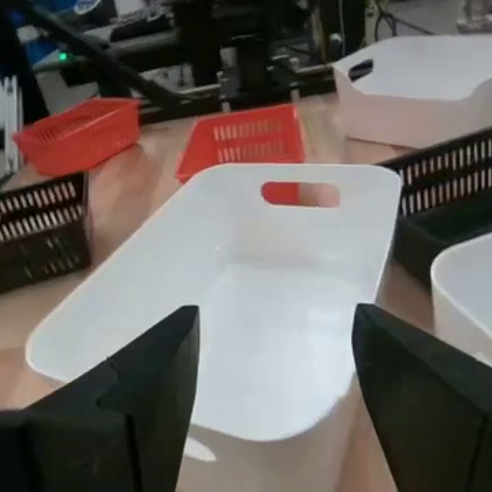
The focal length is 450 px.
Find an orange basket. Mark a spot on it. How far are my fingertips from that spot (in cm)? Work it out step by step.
Where the fingertips would meet: at (275, 323), depth: about 10.9 cm
Orange basket: at (74, 138), depth: about 54.7 cm
Ahead = object depth - fingertip depth = 54.7 - 10.9 = 43.8 cm
Right of the fingertips: about -20.6 cm
Down from the fingertips: about -15.3 cm
Distance = sqrt(ahead^2 + right^2 + down^2) = sqrt(43.8^2 + (-20.6)^2 + (-15.3)^2) = 50.8 cm
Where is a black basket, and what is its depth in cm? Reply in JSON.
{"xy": [2, 243], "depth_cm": 36.1}
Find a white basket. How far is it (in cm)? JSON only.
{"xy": [451, 84], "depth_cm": 50.4}
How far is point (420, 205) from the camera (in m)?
0.359
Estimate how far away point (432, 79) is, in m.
0.508
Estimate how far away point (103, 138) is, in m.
0.582
